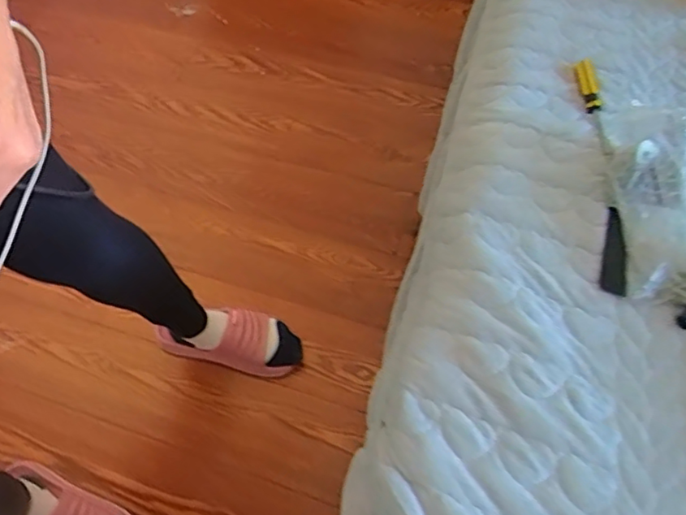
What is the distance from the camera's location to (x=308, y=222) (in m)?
1.096

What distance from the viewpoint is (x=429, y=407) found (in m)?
0.458

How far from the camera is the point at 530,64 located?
0.678 meters

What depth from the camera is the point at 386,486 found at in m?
0.426

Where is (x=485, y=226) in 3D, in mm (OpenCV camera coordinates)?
(134, -30, 550)

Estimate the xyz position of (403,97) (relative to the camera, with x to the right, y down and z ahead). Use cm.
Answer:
(12.8, -34.7, 124.7)

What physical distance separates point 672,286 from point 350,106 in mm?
856

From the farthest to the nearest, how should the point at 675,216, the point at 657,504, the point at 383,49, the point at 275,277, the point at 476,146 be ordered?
the point at 383,49, the point at 275,277, the point at 476,146, the point at 675,216, the point at 657,504

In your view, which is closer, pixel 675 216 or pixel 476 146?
pixel 675 216

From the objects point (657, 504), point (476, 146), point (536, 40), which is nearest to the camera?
point (657, 504)

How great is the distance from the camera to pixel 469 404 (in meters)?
0.458

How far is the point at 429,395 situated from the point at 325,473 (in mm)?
472

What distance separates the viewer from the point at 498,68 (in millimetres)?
689

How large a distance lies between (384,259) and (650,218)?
0.532m

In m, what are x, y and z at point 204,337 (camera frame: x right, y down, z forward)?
(-0.217, 0.125, 0.881)

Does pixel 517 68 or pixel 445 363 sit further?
pixel 517 68

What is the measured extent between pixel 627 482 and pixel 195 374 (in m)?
0.677

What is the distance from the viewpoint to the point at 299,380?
0.938 m

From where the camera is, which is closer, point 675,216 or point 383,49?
point 675,216

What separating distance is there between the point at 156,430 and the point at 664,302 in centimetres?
72.3

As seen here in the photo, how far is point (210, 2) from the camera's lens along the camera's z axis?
138.3cm

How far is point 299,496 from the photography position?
857 millimetres

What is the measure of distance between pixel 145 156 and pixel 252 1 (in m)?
0.528
